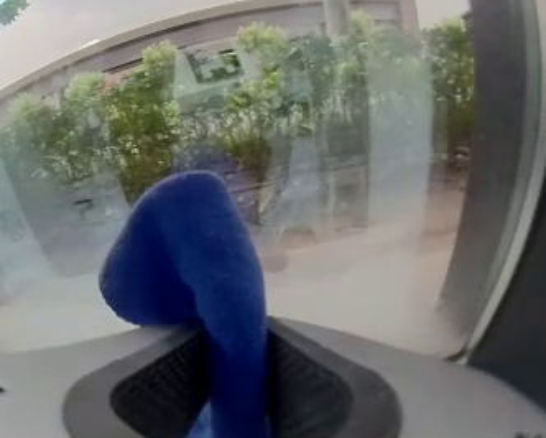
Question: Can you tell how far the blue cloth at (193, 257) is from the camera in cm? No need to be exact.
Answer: ~9 cm.

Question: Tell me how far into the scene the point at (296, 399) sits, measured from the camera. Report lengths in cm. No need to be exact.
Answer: ~8 cm.

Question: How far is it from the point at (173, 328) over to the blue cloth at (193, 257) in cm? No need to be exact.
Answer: ~3 cm.

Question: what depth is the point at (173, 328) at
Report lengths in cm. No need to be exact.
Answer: ~9 cm.

